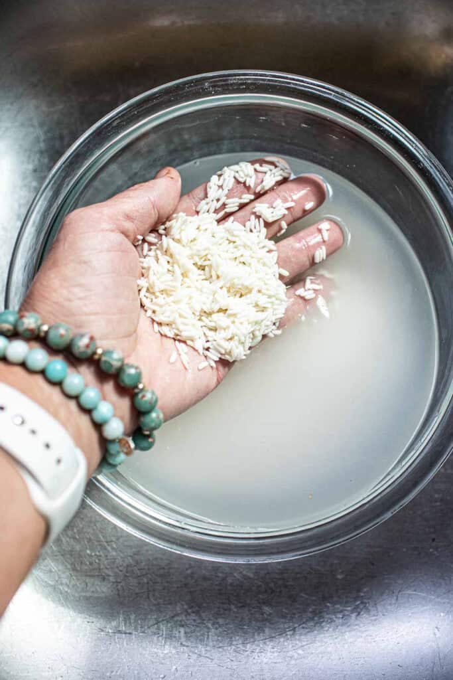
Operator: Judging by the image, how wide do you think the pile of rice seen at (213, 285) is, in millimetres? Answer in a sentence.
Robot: The estimated width of the pile of rice seen at (213, 285) is 82 millimetres.
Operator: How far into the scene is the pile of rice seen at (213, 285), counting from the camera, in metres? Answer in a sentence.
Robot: From the lens, the pile of rice seen at (213, 285) is about 0.528 metres away.
